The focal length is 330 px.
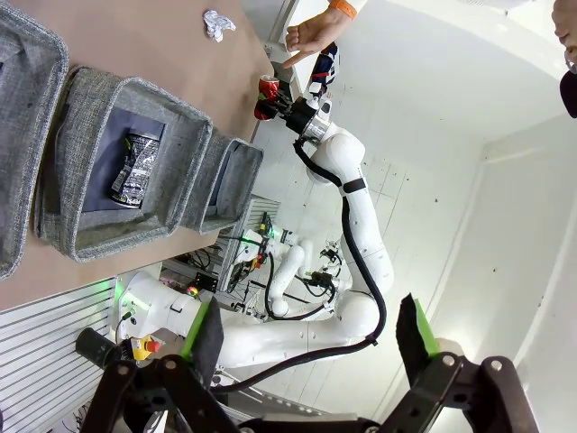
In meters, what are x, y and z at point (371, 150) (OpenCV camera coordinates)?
(0.916, -0.803, 3.588)

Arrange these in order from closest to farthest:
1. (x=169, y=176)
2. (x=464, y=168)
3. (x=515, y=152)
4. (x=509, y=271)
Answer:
(x=169, y=176), (x=509, y=271), (x=515, y=152), (x=464, y=168)

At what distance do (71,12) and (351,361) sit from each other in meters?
4.11

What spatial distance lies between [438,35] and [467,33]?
22.1 cm

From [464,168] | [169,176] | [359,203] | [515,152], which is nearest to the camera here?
[169,176]

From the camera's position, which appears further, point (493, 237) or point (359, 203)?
point (493, 237)

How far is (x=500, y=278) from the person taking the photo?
2.31 meters

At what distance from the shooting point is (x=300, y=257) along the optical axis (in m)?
2.01

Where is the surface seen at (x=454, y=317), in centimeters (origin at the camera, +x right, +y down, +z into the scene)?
(166.0, 97.4, 294.7)

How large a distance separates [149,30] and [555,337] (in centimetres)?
227.1

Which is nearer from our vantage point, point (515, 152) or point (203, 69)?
point (203, 69)

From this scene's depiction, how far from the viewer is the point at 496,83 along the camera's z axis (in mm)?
1967

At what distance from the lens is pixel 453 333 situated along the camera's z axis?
284.8 cm

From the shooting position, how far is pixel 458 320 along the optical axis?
283.1 centimetres

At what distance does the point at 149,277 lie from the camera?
0.89 metres

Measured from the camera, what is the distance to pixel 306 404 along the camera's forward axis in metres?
3.85

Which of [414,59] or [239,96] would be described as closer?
[239,96]

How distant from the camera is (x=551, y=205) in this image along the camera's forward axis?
183.8 centimetres

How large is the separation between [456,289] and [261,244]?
2346mm

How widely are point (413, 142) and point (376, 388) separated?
120.10 inches

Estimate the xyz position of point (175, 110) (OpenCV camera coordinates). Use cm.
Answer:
(-18.9, -18.0, 49.3)

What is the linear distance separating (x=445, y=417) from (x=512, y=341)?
0.99 m

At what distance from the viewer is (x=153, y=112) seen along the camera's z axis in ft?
1.56
